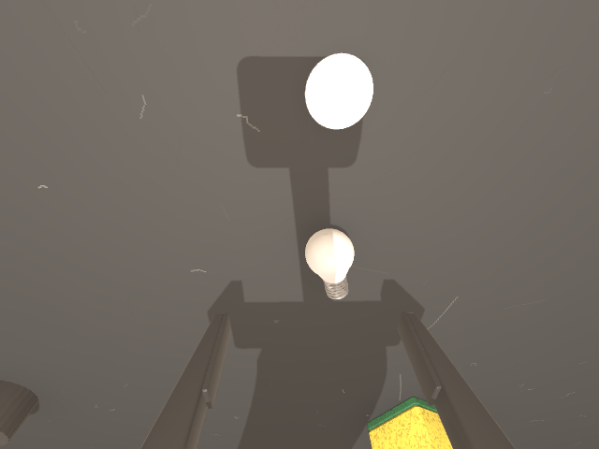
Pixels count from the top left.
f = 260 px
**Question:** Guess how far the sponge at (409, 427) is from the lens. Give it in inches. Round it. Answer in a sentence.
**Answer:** The sponge at (409, 427) has a depth from the camera of 8 in.

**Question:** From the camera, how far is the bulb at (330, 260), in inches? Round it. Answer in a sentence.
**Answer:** Looking through the camera, the bulb at (330, 260) is about 4 in away.

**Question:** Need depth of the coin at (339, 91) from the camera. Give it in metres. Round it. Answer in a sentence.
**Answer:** The coin at (339, 91) lies at roughly 0.10 m from the camera.

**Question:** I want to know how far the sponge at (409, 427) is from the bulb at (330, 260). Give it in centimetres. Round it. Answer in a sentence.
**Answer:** The vector from the sponge at (409, 427) to the bulb at (330, 260) has a length of 19 cm.

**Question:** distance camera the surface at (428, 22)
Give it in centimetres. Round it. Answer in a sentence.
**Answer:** The surface at (428, 22) has a depth from the camera of 9 cm.

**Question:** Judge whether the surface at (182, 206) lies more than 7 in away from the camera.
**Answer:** No

